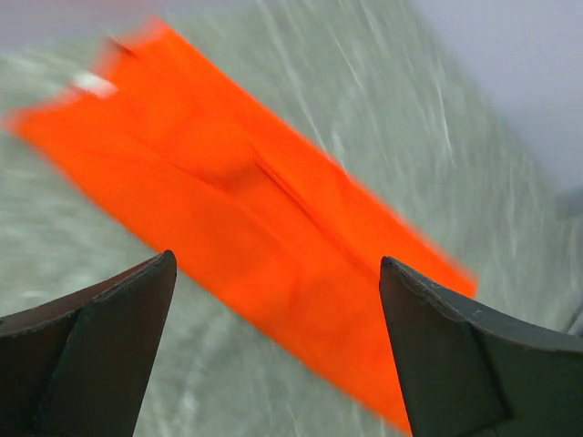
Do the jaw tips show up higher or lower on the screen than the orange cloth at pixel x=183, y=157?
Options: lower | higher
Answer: lower
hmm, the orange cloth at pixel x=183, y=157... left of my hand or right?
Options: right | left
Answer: left
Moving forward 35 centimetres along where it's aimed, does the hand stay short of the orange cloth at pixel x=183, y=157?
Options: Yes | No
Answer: No
